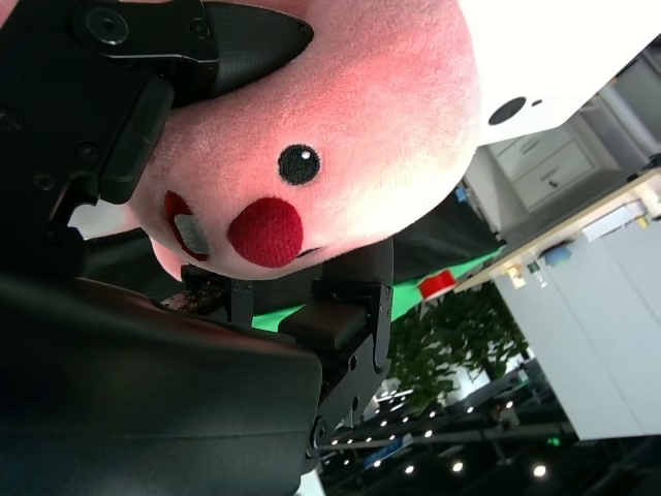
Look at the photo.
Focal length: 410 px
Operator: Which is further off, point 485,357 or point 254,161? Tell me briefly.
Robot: Point 485,357 is further away.
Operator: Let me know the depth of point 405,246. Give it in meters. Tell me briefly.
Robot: Somewhere near 0.94 m.
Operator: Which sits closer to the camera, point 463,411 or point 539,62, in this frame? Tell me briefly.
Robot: Point 539,62 is the nearer one.
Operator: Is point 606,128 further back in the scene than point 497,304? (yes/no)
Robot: no
